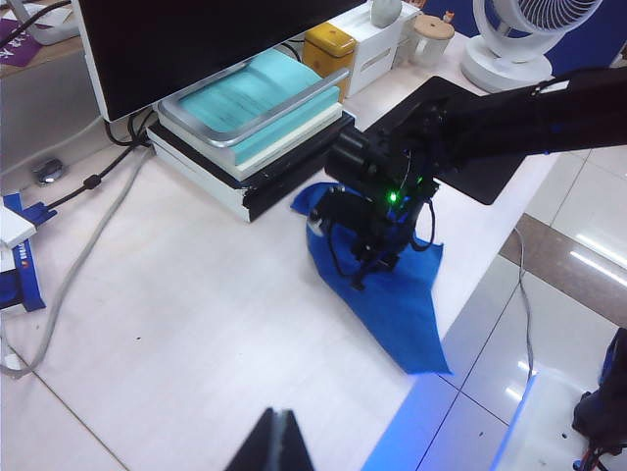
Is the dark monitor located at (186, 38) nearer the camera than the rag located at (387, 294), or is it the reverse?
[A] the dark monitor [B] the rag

A

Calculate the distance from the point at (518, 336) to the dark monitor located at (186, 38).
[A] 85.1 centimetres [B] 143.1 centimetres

B

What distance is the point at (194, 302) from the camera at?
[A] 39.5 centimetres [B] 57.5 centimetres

B

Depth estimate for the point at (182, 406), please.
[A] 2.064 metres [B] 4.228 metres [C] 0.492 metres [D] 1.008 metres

C

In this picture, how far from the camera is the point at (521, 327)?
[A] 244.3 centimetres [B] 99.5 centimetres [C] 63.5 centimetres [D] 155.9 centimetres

D

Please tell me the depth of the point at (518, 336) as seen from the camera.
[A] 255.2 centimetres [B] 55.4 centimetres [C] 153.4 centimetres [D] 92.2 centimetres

C

